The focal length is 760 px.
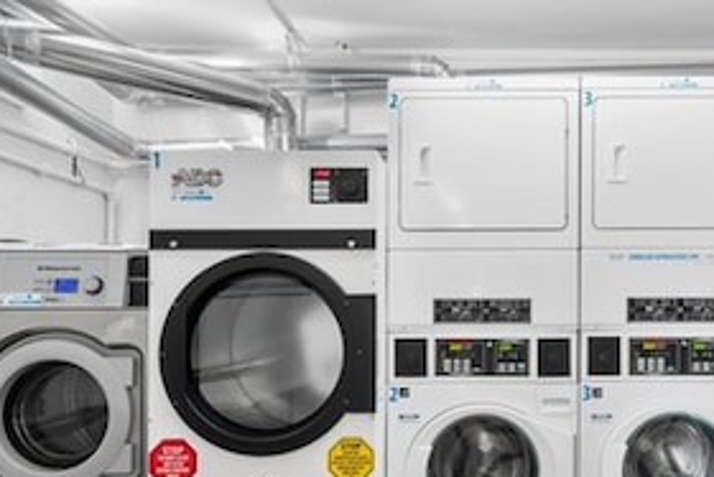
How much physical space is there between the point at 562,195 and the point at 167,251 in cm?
142

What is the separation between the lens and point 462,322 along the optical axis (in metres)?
2.80

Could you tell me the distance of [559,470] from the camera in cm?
266

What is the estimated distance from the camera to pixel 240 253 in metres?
2.57

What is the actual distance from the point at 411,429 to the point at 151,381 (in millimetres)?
925

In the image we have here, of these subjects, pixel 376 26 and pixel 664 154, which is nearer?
pixel 664 154

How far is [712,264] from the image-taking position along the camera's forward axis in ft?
8.98

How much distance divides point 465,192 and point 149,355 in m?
1.26

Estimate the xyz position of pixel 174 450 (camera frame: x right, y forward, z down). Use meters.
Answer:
(-0.59, 2.49, 0.70)

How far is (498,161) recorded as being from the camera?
2.86 m

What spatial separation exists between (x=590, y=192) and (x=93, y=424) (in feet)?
6.68

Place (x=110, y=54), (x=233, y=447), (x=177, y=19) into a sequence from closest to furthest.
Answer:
(x=233, y=447) → (x=110, y=54) → (x=177, y=19)

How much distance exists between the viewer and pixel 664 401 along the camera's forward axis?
8.79 ft

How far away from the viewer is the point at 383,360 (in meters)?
2.71

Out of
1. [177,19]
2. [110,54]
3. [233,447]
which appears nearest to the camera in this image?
[233,447]

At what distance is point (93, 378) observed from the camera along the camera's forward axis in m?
2.84

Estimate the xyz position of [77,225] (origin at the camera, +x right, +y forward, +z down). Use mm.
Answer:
(-1372, 4010, -38)

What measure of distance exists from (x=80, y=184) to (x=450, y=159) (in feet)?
6.67

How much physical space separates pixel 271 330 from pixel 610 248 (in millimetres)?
1275

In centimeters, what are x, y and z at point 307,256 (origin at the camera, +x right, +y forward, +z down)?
(-15, 255, 7)

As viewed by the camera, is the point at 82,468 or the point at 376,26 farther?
the point at 376,26

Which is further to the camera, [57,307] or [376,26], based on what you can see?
[376,26]

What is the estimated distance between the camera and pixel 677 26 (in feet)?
12.2
